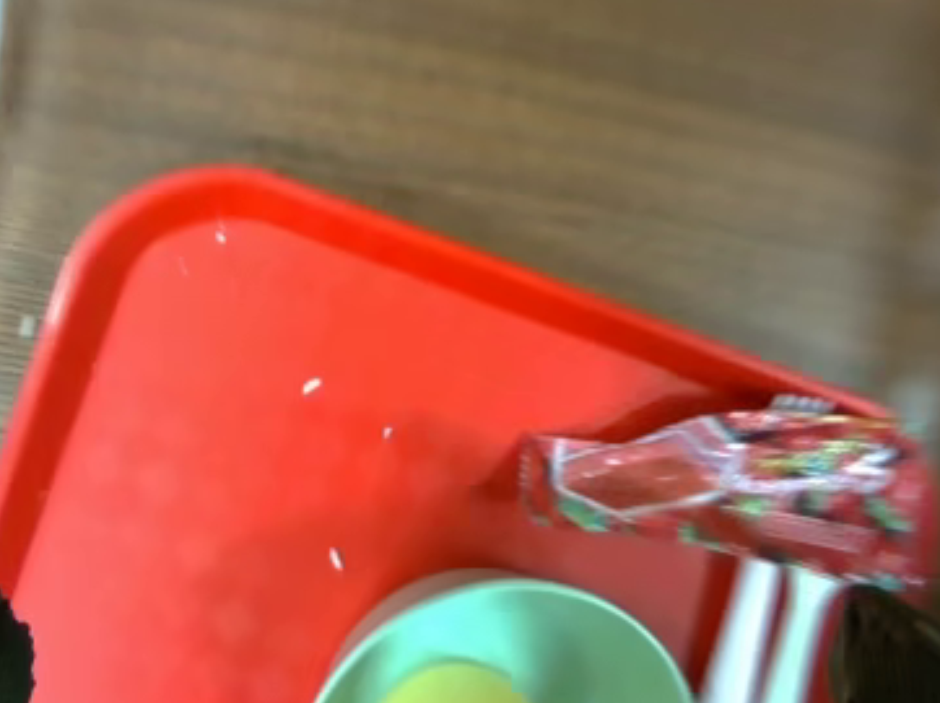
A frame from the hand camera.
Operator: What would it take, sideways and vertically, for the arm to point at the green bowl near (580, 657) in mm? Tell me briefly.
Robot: 47 mm right and 135 mm down in the gripper frame.
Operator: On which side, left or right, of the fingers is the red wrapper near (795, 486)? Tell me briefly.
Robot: Hmm, right.
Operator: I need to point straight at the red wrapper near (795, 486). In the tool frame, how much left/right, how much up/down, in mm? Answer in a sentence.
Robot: In the tool frame, pointing the fingers straight at the red wrapper near (795, 486) calls for a shift of 122 mm right and 97 mm down.
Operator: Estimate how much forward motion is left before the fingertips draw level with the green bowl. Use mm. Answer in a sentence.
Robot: That'd be 121 mm.
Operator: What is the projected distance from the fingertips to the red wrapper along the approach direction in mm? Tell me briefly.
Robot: Roughly 158 mm ahead of the tips.
